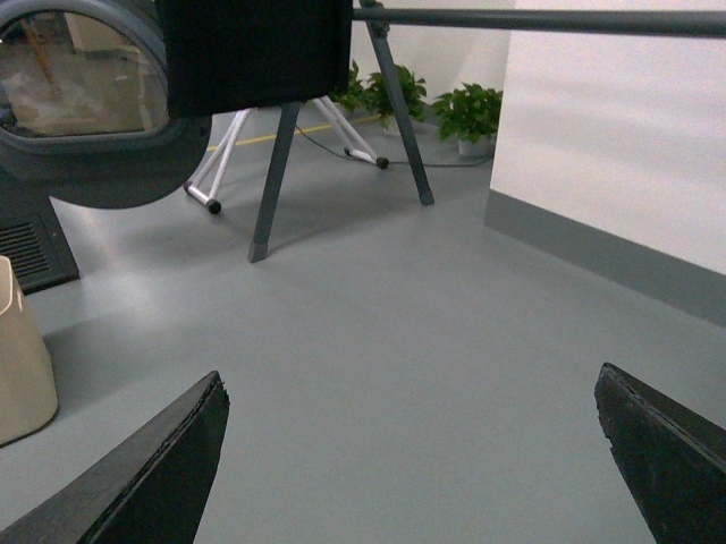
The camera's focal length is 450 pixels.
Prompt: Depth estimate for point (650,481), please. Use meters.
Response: 0.082 meters.

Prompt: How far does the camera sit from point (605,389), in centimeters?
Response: 9.6 centimeters.

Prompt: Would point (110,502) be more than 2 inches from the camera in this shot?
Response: Yes.

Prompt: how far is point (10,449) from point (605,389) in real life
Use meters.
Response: 0.985 meters.

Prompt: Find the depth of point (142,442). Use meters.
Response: 0.077 meters.

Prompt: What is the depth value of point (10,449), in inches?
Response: 30.4 inches.

